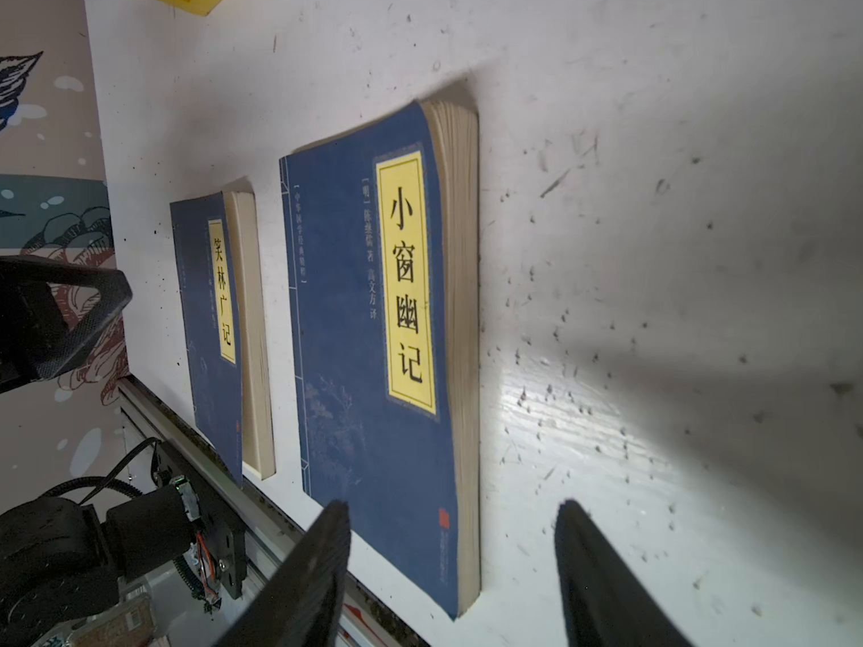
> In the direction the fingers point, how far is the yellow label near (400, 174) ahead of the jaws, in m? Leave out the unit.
0.086
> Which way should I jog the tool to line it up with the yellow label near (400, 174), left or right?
left
